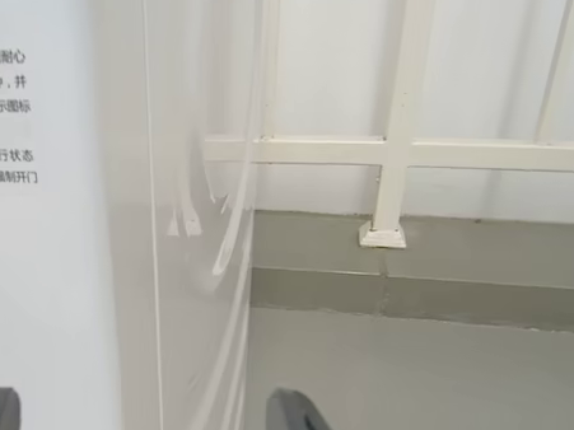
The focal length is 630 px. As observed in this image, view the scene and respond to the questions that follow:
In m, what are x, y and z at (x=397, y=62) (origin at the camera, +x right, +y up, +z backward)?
(0.156, 0.225, -1.099)

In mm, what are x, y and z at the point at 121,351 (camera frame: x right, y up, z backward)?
(-55, -45, -204)

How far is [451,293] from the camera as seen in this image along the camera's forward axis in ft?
3.509

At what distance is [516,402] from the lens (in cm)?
89.2

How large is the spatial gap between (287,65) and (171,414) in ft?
3.108

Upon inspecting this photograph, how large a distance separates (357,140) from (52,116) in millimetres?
998

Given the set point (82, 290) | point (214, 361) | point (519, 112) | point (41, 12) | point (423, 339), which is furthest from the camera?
point (519, 112)

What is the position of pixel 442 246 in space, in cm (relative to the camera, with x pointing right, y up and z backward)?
(25.7, -6.0, -119.0)

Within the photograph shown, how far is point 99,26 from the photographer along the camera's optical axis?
17.3cm

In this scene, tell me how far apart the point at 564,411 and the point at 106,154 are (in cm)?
85.2

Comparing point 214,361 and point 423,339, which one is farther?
point 423,339

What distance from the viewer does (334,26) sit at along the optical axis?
3.779 feet

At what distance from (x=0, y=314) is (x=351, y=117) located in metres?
1.032

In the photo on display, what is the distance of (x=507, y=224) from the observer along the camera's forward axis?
1302 millimetres

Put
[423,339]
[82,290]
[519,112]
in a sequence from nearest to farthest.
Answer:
[82,290], [423,339], [519,112]

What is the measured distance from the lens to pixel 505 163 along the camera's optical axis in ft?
3.761

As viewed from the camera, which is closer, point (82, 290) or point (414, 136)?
point (82, 290)

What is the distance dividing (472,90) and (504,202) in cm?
23.5

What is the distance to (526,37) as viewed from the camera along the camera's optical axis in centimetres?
115.6

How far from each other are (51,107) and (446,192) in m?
1.177

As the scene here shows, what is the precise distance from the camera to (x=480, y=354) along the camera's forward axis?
0.999m

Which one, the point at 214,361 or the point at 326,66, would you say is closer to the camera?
the point at 214,361

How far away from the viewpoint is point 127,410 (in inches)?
8.52
